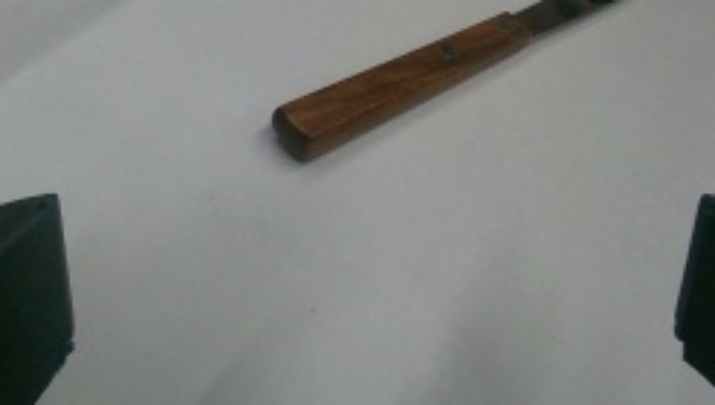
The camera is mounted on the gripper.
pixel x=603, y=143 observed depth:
20 cm
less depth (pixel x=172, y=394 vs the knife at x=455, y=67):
pixel x=172, y=394
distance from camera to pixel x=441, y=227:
17 cm
